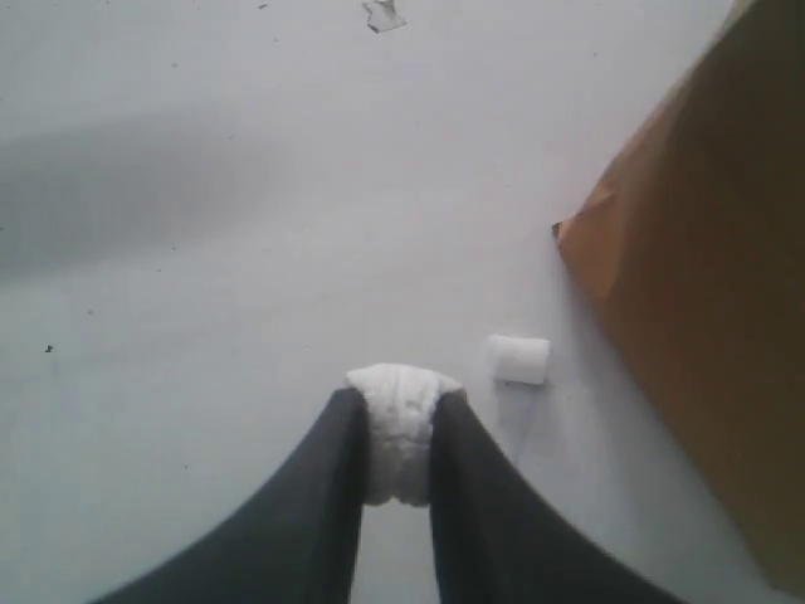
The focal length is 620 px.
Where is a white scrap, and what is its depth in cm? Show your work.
Location: (400, 389)
Edge pixels: (400, 500), (404, 365)
Apparent size = √((404 − 400)² + (500 − 365)²) = 135 px
True size ≈ 2.6 cm
Distance from the camera = focal length × true size ÷ apparent size = 620 × 2.6 ÷ 135 = 11.9 cm
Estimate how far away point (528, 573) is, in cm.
6.5
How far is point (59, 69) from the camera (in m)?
0.334
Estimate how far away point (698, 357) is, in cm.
26.8
